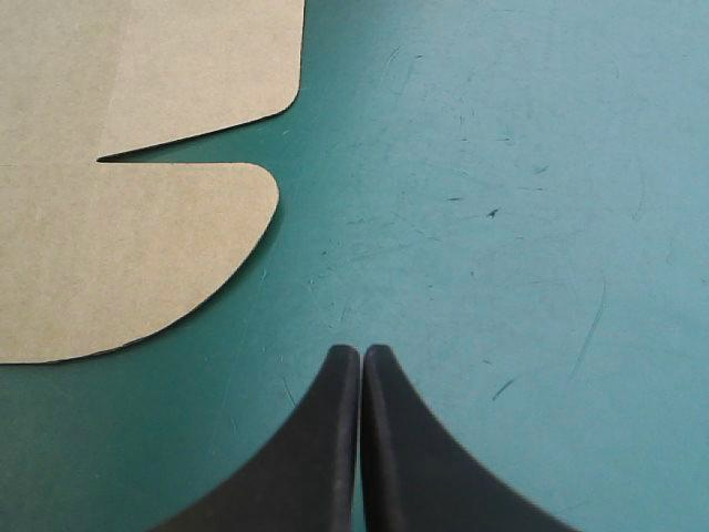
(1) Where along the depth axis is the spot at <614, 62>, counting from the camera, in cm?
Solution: Roughly 28.5cm.
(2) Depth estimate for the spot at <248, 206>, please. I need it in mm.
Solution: Around 259mm.
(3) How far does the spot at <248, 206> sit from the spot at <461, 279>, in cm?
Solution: My estimate is 10.4cm.
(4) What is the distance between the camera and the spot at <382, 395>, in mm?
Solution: 95mm, roughly.
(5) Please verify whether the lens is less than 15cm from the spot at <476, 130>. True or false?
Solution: False.
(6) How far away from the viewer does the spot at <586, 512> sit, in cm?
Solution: Depth: 20.0cm.
